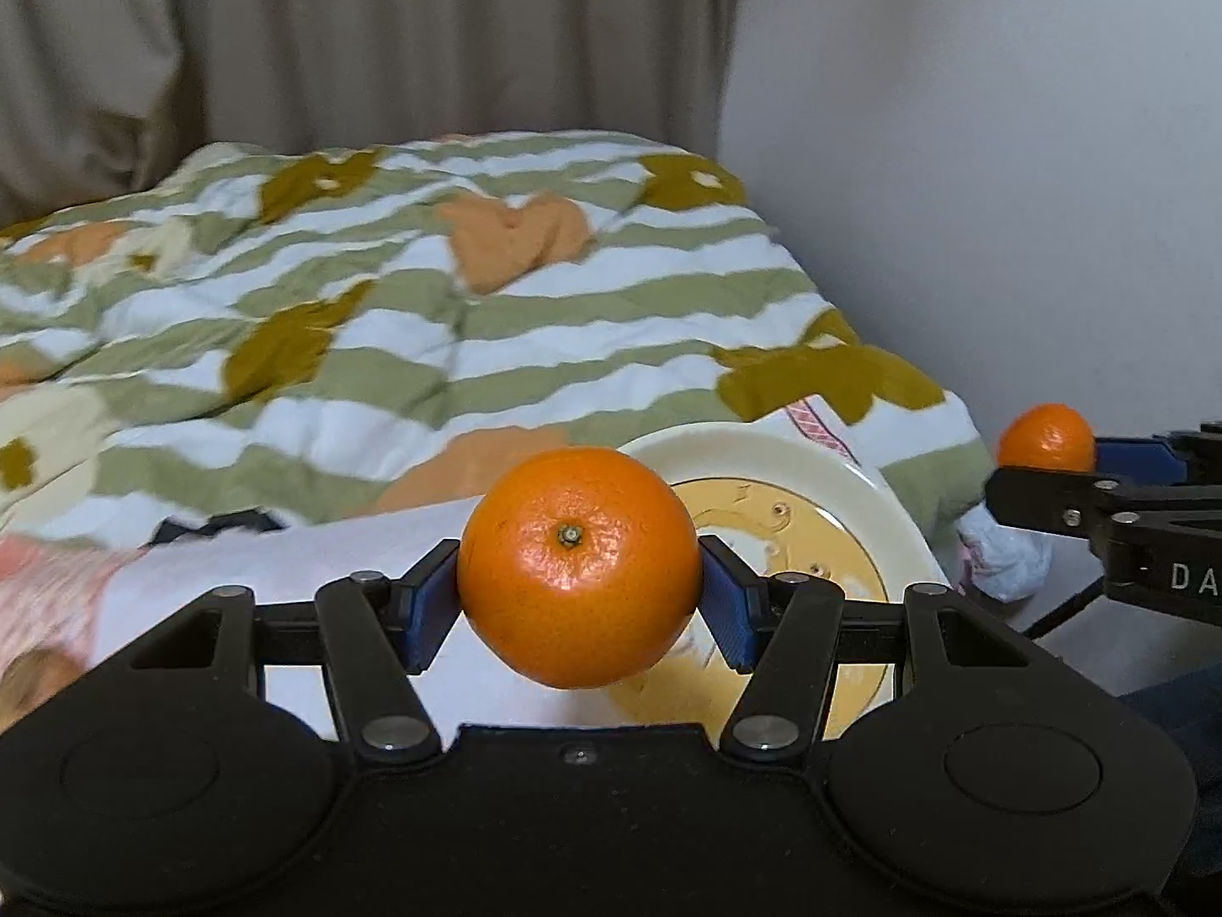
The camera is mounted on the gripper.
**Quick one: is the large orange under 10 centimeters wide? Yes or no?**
Yes

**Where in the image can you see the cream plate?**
(x=758, y=450)

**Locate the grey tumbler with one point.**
I can't answer that: there isn't a grey tumbler in the photo.

